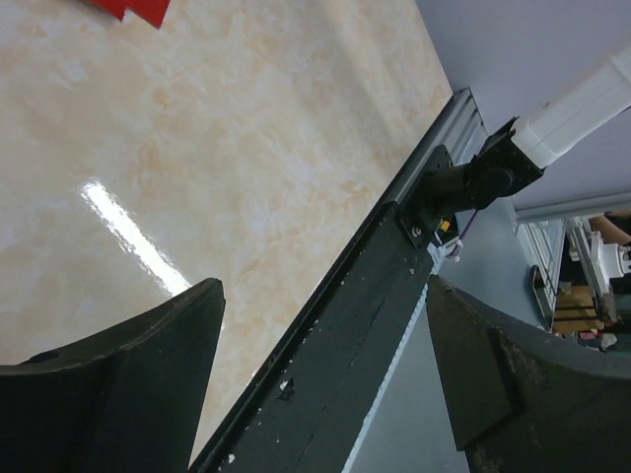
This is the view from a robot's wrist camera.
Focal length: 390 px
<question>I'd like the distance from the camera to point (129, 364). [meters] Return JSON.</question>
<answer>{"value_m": 0.079}</answer>
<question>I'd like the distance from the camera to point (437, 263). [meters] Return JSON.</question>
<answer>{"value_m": 0.540}</answer>
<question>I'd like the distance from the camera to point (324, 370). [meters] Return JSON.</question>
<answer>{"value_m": 0.357}</answer>
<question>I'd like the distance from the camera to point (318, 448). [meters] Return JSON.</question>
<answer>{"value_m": 0.336}</answer>
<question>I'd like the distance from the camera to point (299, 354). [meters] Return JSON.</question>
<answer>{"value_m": 0.341}</answer>
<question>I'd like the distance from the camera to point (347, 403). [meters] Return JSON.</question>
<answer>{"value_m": 0.370}</answer>
